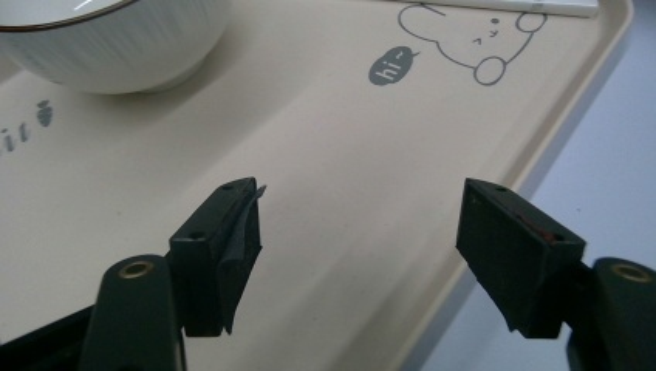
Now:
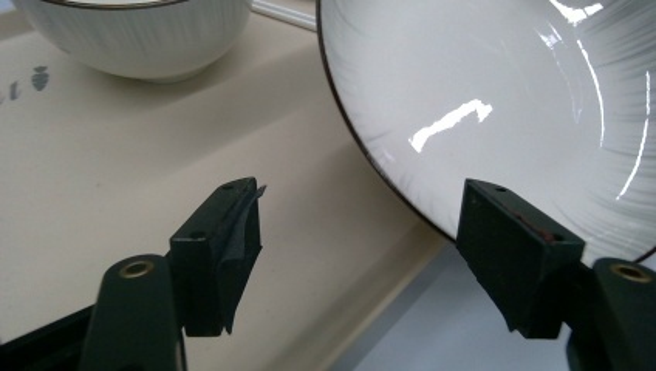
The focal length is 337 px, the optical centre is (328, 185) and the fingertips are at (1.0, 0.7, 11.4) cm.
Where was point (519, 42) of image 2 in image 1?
out of view
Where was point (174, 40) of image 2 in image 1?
[153, 41]
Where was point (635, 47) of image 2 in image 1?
out of view
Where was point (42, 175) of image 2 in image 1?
[65, 212]
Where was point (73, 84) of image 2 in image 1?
[76, 113]
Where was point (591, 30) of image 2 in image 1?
out of view
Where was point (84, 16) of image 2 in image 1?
[50, 38]
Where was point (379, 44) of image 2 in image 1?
out of view
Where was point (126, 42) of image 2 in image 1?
[104, 57]
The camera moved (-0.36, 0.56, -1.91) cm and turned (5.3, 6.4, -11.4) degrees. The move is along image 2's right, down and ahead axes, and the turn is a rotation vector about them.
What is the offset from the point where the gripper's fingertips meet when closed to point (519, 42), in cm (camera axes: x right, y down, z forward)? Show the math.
In image 1: out of view, so can't triangulate
Depth by eye ~ 16.8 cm
Right of the camera = (x - centre x) * depth / focal length = (519 - 328) * 16.8 / 337 = 9.5 cm
Down from the camera = (y - centre y) * depth / focal length = (42 - 185) * 16.8 / 337 = -7.1 cm
Offset = (right, down, depth) - fingertips = (9.5, -7.1, 16.8) - (1.0, 0.7, 11.4) = (8.5, -7.8, 5.4) cm
Between the fingers? no
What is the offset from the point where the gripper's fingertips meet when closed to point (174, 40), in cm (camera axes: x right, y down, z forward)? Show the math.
In image 1: (153, 41)
Lens distortion: small
With the camera's turn undone = (153, 41) rotated by (-5.3, -6.4, 11.4) degrees = (141, 33)
Parallax in x = 141 - 174 = -33 px
Pixels from centre = 141 - 328 = -187 px
Depth = (focal length * move right - pixels from centre * move ahead) / parallax = (337 * (-0.36) - (-187) * (-1.91)) / (-33) = (-121.32 - 357.17) / (-33) = -478.49 / (-33) = 14.5 cm
Right of the camera = (x - centre x) * depth / focal length = (174 - 328) * 14.5 / 337 = -6.6 cm
Down from the camera = (y - centre y) * depth / focal length = (40 - 185) * 14.5 / 337 = -6.2 cm
Offset = (right, down, depth) - fingertips = (-6.6, -6.2, 14.5) - (1.0, 0.7, 11.4) = (-7.6, -6.9, 3.1) cm
Between the fingers? no
